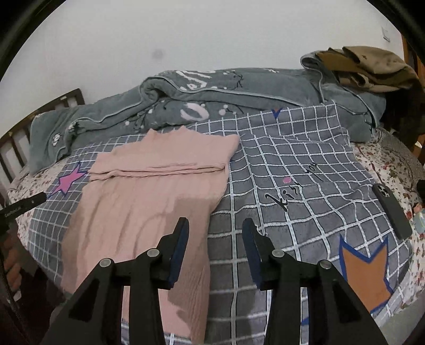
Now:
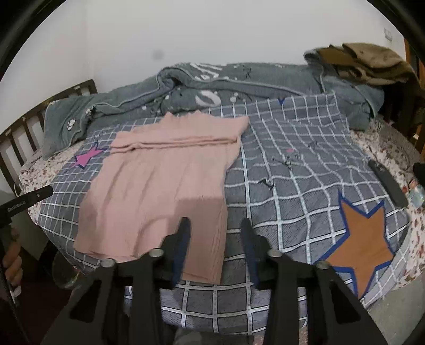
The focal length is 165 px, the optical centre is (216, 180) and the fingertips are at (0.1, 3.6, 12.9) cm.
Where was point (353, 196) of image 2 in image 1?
[356, 239]
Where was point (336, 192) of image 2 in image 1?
[337, 239]
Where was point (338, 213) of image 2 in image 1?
[338, 263]
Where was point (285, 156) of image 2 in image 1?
[281, 191]
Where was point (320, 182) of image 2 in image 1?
[321, 229]
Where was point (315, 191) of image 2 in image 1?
[314, 241]
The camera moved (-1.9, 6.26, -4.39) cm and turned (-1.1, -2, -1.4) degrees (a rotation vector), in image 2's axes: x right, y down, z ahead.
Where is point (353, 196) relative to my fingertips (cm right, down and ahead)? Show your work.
Match in image 1: (356, 239)
Lens distortion: too large to triangulate
Depth ≈ 20.2 cm
Right of the camera ≈ 22.9 cm
Down from the camera ≈ 2.6 cm
Offset = (right, down, depth) - fingertips = (22.9, 2.6, 20.2) - (0.1, 3.6, 12.9) = (22.8, -1.0, 7.3) cm
Would closing now pinch that exact spot? no
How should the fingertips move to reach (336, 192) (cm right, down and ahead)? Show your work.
Match in image 1: (337, 239)
Lens distortion: too large to triangulate
Depth ≈ 20.4 cm
Right of the camera ≈ 18.6 cm
Down from the camera ≈ 1.7 cm
Offset = (right, down, depth) - fingertips = (18.6, 1.7, 20.4) - (0.1, 3.6, 12.9) = (18.5, -1.9, 7.5) cm
Would closing now pinch that exact spot? no
